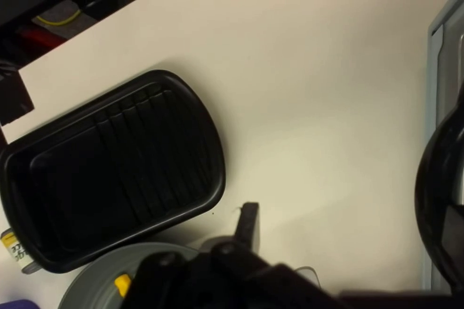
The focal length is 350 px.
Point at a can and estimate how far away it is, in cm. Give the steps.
Position in the image: (30, 266)
Opposite edges: (2, 232), (33, 272)
Size in the image = sqrt((33 - 2)**2 + (272 - 232)**2) = 51 px
Physical size ~ 5.6 cm
Depth = focal length * physical size / size in the image = 350 * 5.6 / 51 = 38.4 cm
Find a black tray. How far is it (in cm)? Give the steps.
Position in the image: (111, 174)
Opposite edges: (78, 108), (143, 236)
Size in the image = sqrt((143 - 78)**2 + (236 - 108)**2) = 144 px
Physical size ~ 15.2 cm
Depth = focal length * physical size / size in the image = 350 * 15.2 / 144 = 36.9 cm
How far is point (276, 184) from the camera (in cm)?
37.0
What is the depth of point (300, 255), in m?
0.371
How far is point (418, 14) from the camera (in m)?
0.339
